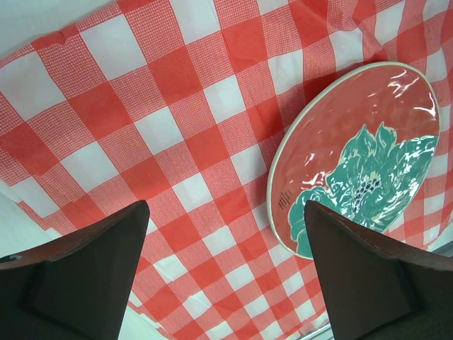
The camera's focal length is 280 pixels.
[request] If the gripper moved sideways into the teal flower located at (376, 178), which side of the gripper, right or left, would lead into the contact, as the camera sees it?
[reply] Right.
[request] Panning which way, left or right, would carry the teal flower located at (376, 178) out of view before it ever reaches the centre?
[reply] Left.
